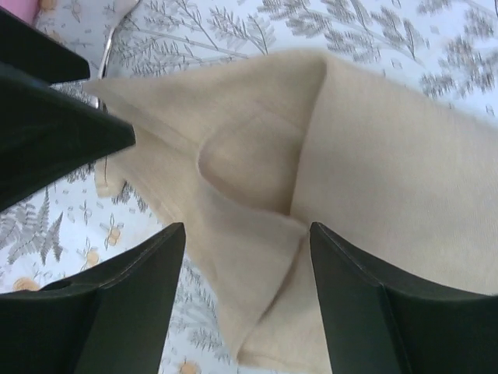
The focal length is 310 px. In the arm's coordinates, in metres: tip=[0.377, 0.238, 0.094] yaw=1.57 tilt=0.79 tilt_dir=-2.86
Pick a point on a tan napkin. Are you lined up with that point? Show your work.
Tan napkin: at (257, 148)
Going straight down, the gripper lands at: (263, 215)
Gap right in the picture ≈ -0.008 m
Gap up in the picture ≈ 0.040 m
Picture right, in the arm's axes = (cos(yaw), sin(yaw)) = (cos(1.57), sin(1.57)) = (0.001, 1.000)
Picture up, in the arm's axes = (-sin(yaw), cos(yaw)) = (-1.000, 0.001)
Move = gap right × picture right + gap up × picture up = -0.008 × (0.001, 1.000) + 0.040 × (-1.000, 0.001) = (-0.040, -0.008) m
Goal = tip + move = (0.377, 0.238) + (-0.040, -0.008) = (0.337, 0.230) m
Length of the move = √((-0.040)² + (-0.008)²) = 0.041 m
Lined up (within 0.02 m)? 0.041 ≥ 0.02, so no
